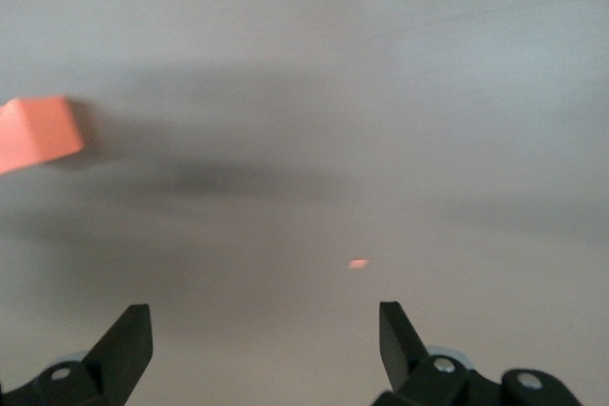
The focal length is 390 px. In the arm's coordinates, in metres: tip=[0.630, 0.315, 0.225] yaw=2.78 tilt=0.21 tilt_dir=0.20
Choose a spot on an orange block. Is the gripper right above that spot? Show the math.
Orange block: at (20, 134)
Where the gripper would land: (319, 174)
Gap right in the image ~ -0.274 m
Gap up in the image ~ 0.046 m
Image right, in the arm's axes = (cos(yaw), sin(yaw)) = (cos(2.78), sin(2.78)) = (-0.935, 0.354)
Image up, in the arm's axes = (-sin(yaw), cos(yaw)) = (-0.354, -0.935)
Move = gap right * image right + gap up * image up = -0.274 * (-0.935, 0.354) + 0.046 * (-0.354, -0.935) = (0.240, -0.140) m
Goal = tip + move = (0.630, 0.315) + (0.240, -0.140) = (0.870, 0.175) m
Length of the move = sqrt(0.240**2 + (-0.140)**2) = 0.278 m
Lined up (within 0.02 m)? 0.278 >= 0.02, so no
